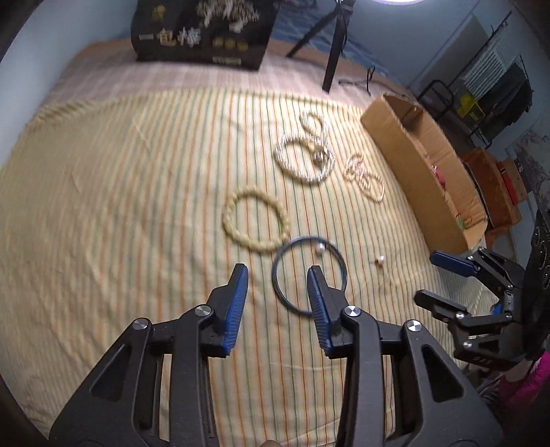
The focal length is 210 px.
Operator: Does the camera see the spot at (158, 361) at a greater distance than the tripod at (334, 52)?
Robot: no
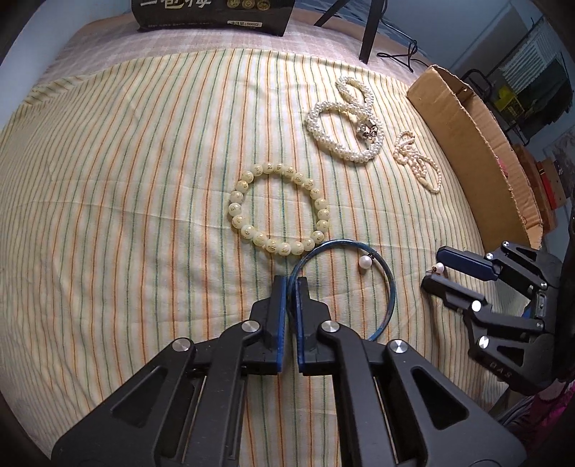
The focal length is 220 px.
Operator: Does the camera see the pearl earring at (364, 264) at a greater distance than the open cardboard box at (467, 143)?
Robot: no
